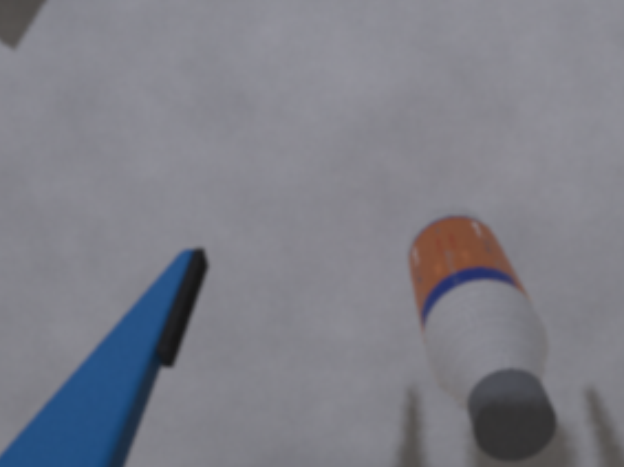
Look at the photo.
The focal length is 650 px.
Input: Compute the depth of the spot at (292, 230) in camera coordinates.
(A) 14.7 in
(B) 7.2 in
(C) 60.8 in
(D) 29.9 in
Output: A
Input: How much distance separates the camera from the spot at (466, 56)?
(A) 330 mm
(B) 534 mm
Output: A
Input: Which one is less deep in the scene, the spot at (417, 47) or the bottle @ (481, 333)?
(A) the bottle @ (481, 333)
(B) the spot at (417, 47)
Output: A
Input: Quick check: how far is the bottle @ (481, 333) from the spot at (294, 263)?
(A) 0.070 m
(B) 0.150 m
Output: B
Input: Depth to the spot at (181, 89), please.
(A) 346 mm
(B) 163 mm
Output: A
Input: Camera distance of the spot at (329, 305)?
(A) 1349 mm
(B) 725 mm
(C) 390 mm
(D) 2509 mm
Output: C
